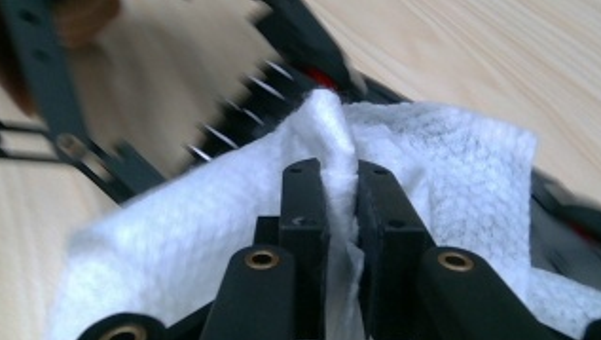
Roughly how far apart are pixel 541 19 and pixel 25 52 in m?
0.231

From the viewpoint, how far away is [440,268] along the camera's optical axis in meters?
0.063

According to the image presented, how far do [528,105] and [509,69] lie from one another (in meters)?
0.023

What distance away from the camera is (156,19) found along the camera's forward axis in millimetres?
220

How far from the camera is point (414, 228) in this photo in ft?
0.226

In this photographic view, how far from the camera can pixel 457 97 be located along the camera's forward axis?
0.610 feet

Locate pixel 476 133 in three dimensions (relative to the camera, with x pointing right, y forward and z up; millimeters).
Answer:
(42, 98, 9)

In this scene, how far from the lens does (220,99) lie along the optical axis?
186 mm

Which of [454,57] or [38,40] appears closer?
[38,40]

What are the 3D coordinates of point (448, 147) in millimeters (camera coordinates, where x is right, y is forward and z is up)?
(35, 98, 5)

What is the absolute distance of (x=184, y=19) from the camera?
0.720ft

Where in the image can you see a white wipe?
(450, 164)

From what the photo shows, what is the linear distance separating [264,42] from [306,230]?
0.159 m

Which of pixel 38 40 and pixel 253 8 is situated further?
pixel 253 8

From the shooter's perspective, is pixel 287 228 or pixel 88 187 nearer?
pixel 287 228

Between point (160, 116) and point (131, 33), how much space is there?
64 millimetres

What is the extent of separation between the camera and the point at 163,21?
21.9 cm

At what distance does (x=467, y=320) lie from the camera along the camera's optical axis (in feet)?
0.174
